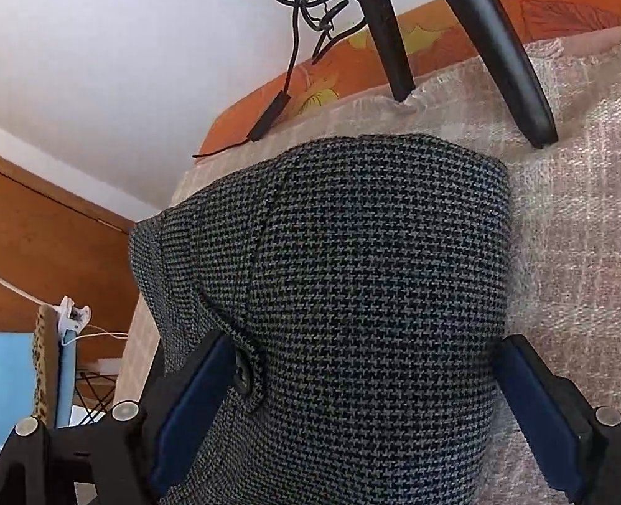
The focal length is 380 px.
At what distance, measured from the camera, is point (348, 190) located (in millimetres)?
112

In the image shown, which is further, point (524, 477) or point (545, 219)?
point (545, 219)

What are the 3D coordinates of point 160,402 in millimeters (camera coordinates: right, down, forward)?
(-36, 35, 80)

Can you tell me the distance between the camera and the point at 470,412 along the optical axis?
9.5 centimetres

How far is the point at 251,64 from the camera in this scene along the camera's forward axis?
1.325 ft

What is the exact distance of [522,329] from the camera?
0.112m

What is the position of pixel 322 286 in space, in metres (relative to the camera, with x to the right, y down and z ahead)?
(0.003, 0.010, 0.111)

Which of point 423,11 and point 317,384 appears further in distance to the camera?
point 423,11

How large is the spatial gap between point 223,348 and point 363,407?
0.043 meters

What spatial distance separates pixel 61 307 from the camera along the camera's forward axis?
67.5 cm

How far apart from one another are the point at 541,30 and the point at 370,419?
7.79 inches

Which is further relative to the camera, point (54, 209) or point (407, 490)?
point (54, 209)

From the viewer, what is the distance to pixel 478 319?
101 mm

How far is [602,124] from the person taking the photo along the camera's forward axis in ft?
0.348

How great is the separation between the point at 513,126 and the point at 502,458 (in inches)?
5.04

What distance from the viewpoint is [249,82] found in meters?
0.435

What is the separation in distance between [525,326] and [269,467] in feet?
0.326

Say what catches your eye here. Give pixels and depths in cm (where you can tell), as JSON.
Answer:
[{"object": "pants", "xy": [343, 296], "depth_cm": 10.7}, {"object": "blue chair", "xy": [1, 377]}]
